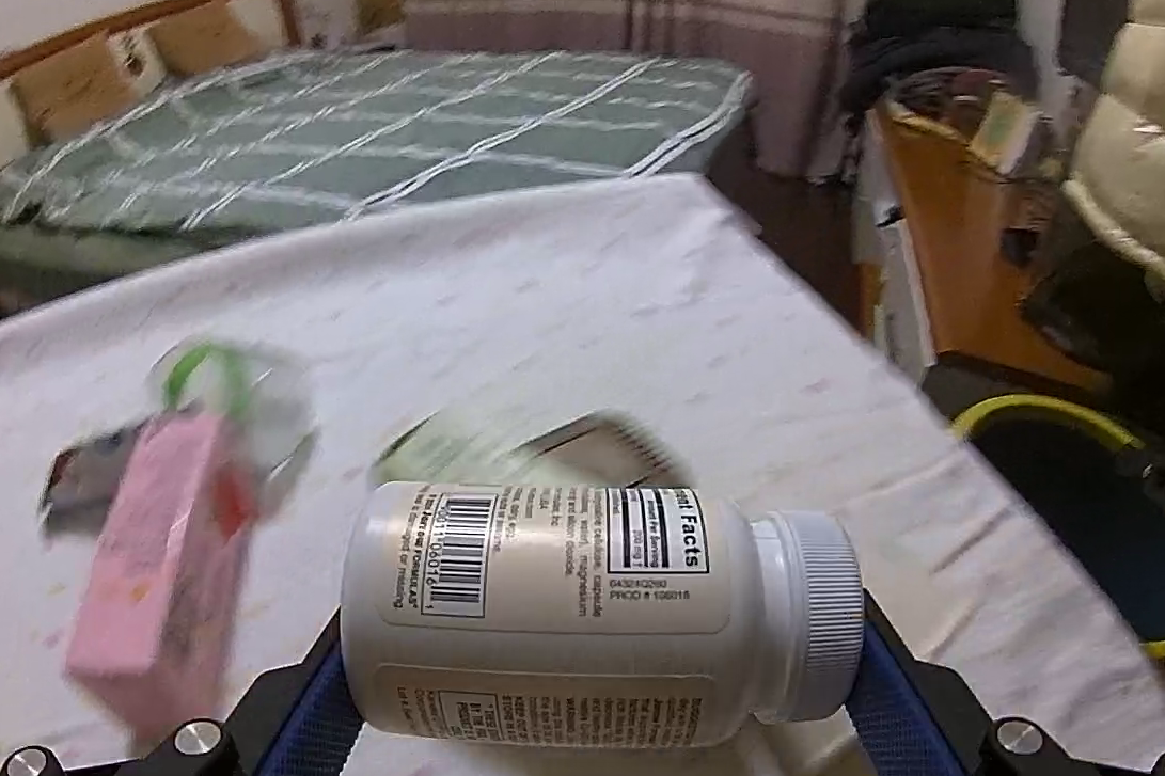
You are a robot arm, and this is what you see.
How wide does the white supplement bottle measure?
4.3 centimeters
Could you estimate how far the white supplement bottle is from the camera?
9.3 centimeters
